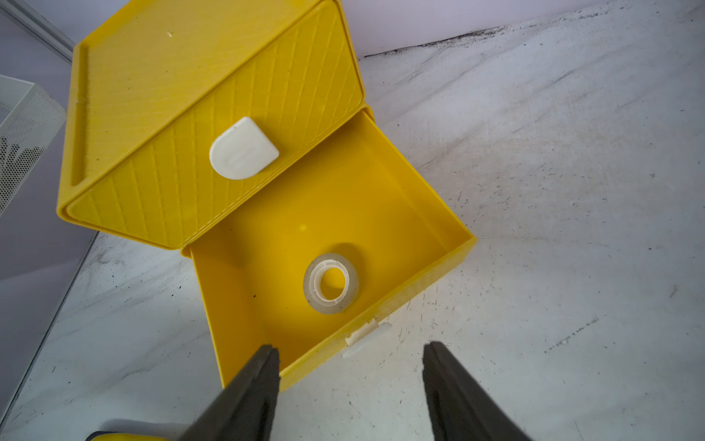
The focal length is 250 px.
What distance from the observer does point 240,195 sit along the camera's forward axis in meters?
0.189

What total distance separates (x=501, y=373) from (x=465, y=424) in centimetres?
20.6

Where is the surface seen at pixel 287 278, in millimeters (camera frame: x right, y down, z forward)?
(-58, 57, 238)

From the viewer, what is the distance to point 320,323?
0.214 meters

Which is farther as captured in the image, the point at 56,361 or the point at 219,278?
the point at 56,361

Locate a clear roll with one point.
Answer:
[331, 305]

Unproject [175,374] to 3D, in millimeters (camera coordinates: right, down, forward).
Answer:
(-227, 195, 325)

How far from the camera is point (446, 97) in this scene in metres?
0.358

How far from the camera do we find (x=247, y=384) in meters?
0.075

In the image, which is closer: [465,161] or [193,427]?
[193,427]

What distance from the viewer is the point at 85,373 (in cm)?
37.3

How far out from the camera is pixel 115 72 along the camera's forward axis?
188 millimetres

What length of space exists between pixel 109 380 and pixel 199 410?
172 millimetres

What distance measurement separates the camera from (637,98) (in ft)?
0.910

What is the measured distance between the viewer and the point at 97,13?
0.453m

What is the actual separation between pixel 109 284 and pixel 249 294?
37.5cm

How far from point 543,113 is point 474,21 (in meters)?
0.176

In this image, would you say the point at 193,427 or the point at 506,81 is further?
the point at 506,81
